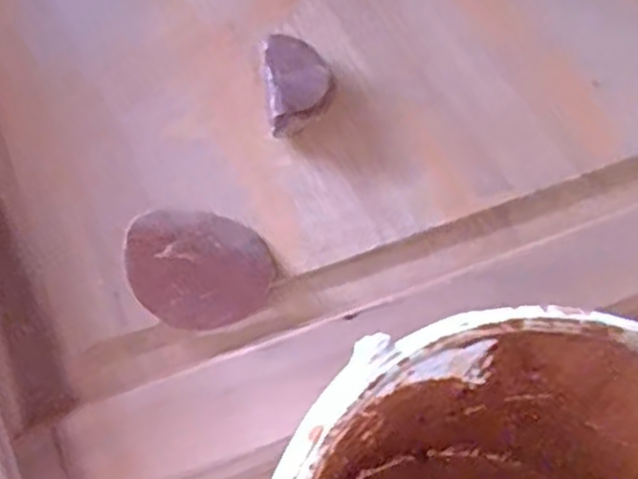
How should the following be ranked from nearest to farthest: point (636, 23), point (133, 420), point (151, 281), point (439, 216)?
point (133, 420), point (151, 281), point (439, 216), point (636, 23)

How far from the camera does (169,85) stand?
0.544 metres

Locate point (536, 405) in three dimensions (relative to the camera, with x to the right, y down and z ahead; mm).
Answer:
(83, 63, 295)

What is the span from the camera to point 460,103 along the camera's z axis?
0.569m

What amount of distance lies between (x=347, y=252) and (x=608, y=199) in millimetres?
184

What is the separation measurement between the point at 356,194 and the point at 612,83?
0.234 metres

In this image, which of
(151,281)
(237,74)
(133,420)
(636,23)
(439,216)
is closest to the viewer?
(133,420)

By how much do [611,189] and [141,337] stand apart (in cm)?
32.3

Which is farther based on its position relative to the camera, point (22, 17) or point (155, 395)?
point (22, 17)

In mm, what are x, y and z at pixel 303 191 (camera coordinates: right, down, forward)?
(-10, -31, 494)

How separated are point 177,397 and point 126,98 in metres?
0.234

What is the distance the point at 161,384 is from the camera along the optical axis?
1.349 ft

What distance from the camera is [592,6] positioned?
2.020 feet

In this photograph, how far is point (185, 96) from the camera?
0.540 meters

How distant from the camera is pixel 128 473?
0.381 m

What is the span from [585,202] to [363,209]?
5.92 inches

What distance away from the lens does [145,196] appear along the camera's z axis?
0.492 m

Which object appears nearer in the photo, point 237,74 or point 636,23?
point 237,74

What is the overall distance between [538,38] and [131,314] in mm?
385

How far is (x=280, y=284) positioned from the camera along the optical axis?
0.454 metres

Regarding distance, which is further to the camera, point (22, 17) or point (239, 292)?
point (22, 17)

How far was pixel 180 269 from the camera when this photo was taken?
0.441 metres

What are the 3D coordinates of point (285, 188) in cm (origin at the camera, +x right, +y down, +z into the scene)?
(-2.2, -3.3, 49.5)
